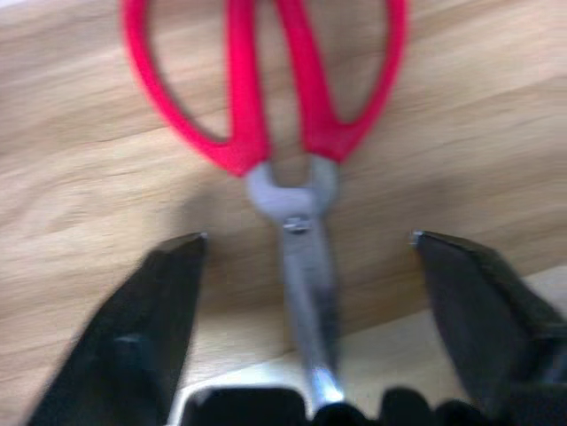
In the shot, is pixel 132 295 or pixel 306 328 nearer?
pixel 132 295

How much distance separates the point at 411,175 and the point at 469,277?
0.046 meters

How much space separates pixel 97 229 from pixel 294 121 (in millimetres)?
78

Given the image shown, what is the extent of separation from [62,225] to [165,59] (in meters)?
0.070

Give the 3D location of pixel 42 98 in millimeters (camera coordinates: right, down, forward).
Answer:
(-88, -43, 127)

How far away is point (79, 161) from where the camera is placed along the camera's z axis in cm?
12.3

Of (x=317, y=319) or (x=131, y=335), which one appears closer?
(x=131, y=335)

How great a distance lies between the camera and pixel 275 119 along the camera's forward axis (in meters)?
0.119

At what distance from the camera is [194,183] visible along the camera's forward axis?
0.393 ft

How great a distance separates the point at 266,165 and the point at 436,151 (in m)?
0.056

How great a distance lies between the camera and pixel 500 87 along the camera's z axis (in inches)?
4.54

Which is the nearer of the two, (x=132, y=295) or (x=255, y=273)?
(x=132, y=295)

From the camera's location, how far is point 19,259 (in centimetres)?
12.2

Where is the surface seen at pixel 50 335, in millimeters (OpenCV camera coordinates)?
(-81, 42, 119)

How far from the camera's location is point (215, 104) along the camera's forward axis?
0.122 metres

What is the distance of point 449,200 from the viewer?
0.370 ft

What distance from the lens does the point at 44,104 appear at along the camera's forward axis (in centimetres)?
12.6

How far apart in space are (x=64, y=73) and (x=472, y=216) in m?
0.152

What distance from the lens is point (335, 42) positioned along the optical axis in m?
0.120

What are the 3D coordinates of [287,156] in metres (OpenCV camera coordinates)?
(0.002, -0.020, 0.117)

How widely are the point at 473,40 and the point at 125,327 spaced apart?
13.5 centimetres
